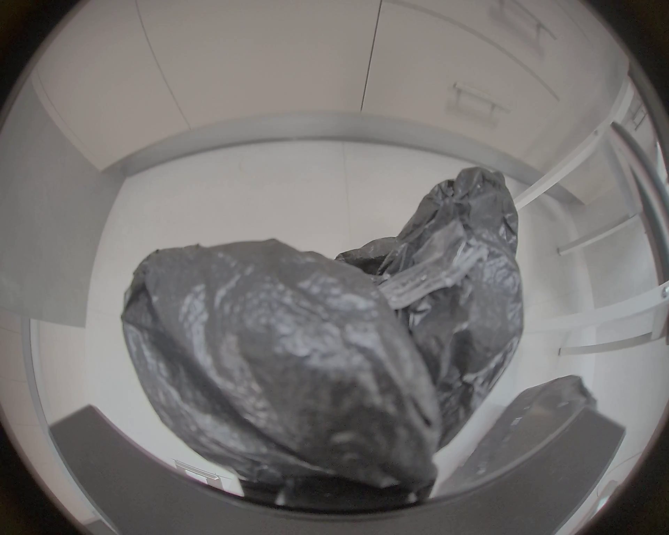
> which is deeper the point at (358, 112) or the point at (337, 165)
Format: JSON
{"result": "point at (337, 165)"}
> What is the distance between the camera and the point at (351, 201) (cm)? Format: JSON
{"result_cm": 36.0}
> what depth is the point at (352, 122) at
Use cm. Format: JSON
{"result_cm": 35.5}
> Estimate the depth separation of the point at (263, 157) relative to the point at (291, 234). Use cm. Format: JSON
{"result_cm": 5.1}
> i need the depth for the point at (199, 179)
Use cm. Format: JSON
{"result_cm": 36.0}
